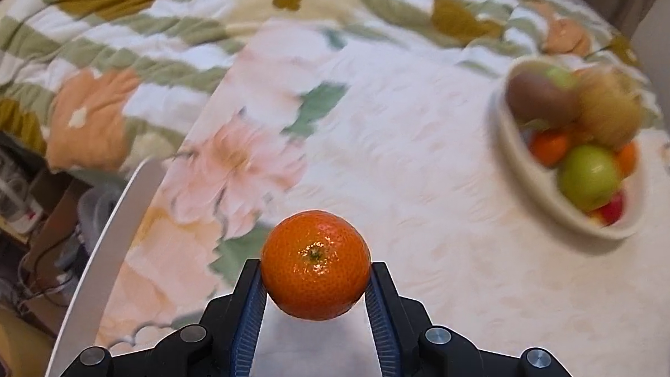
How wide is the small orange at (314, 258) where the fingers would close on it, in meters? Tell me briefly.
My estimate is 0.036 m.

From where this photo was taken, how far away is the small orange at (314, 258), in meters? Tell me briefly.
It's about 0.103 m away.

